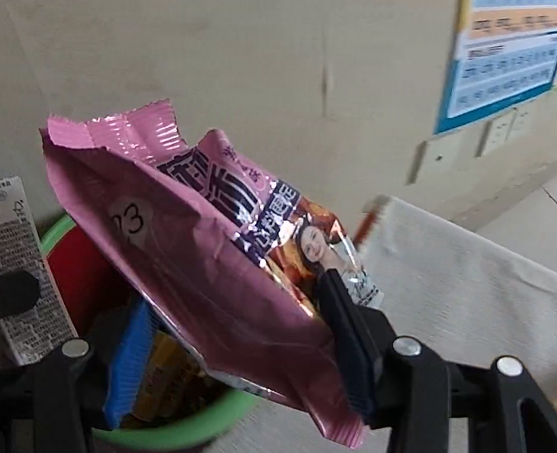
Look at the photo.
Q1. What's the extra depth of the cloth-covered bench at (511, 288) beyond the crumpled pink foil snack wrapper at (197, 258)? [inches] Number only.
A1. 7.4

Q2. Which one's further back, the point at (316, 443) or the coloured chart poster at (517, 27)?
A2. coloured chart poster at (517, 27)

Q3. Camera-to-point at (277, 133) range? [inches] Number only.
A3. 14.8

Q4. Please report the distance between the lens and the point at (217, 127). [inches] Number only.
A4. 13.3

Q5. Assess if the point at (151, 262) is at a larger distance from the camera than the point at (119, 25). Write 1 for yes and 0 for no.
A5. 0

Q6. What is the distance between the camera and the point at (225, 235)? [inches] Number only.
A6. 3.8

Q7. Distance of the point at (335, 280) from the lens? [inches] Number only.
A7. 4.2

